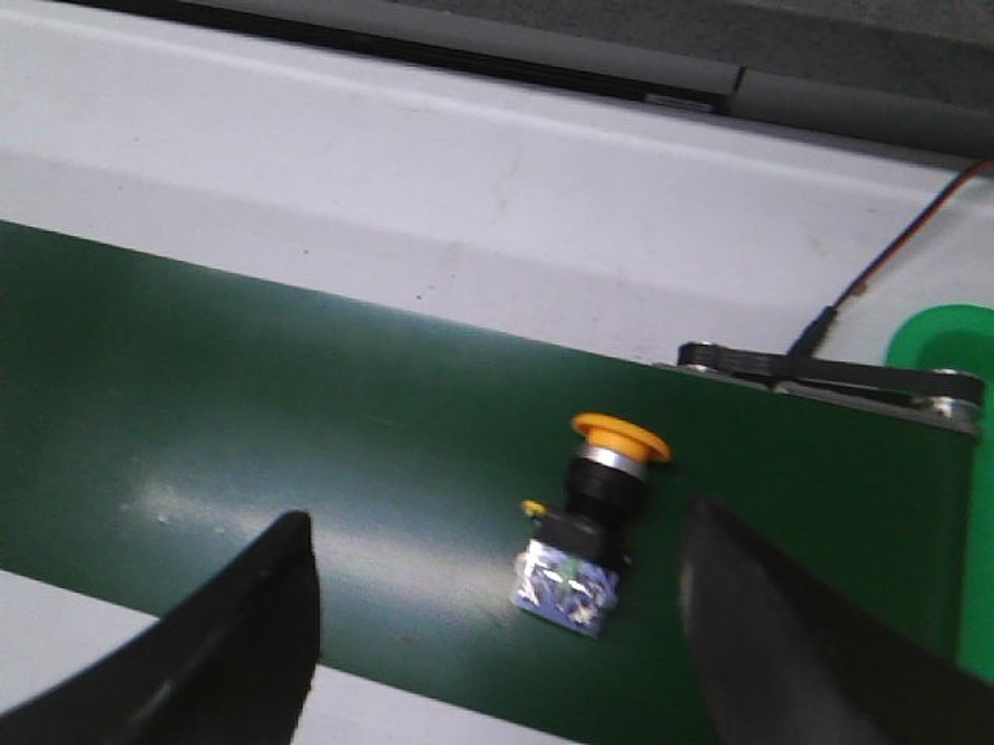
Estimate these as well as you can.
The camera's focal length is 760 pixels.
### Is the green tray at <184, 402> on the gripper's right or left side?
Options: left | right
left

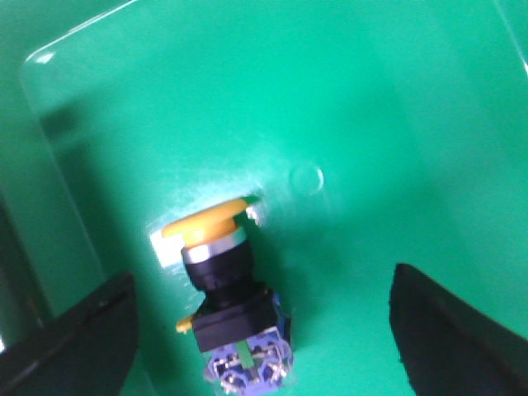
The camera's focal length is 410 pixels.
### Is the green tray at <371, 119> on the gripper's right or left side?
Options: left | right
right

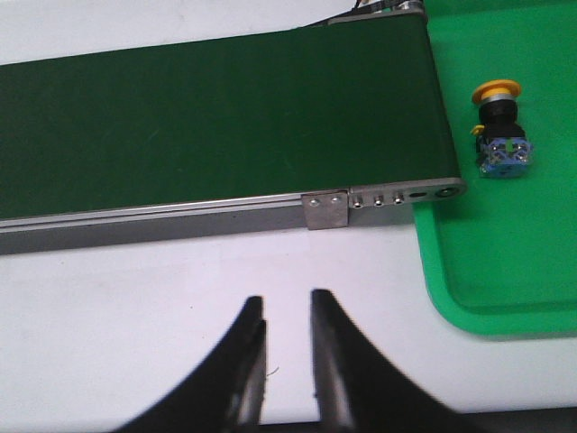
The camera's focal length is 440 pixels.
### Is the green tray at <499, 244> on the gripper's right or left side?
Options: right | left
right

